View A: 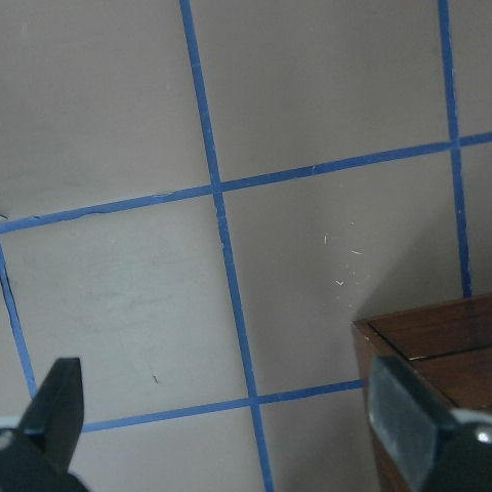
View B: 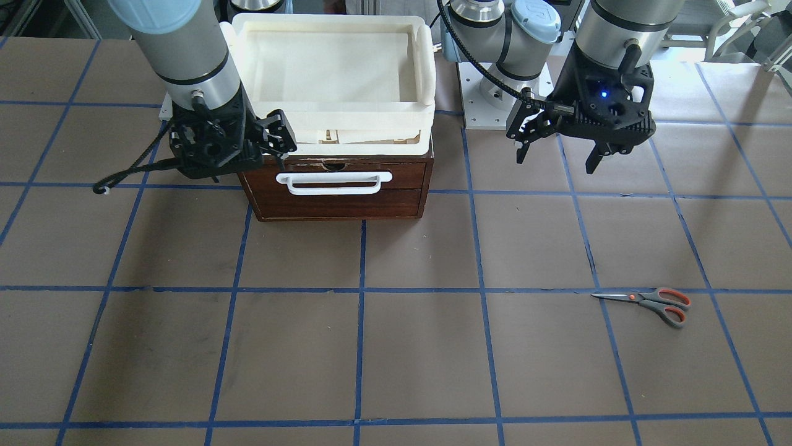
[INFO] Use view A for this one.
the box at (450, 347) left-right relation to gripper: right
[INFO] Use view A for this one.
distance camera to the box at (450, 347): 39.6 centimetres
